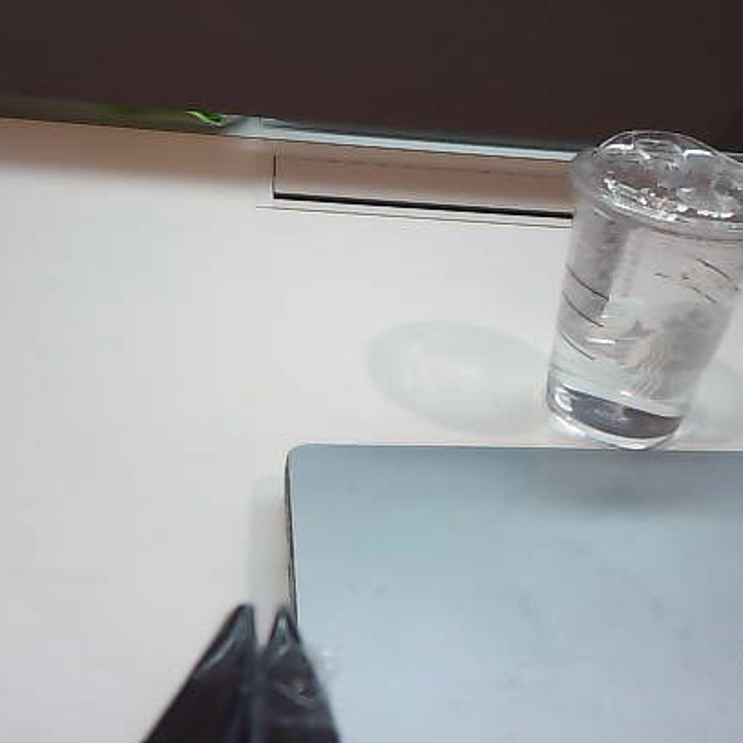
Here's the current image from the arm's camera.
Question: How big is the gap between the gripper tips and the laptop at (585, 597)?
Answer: 211 millimeters

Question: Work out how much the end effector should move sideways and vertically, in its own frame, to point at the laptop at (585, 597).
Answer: right by 88 millimeters and down by 140 millimeters

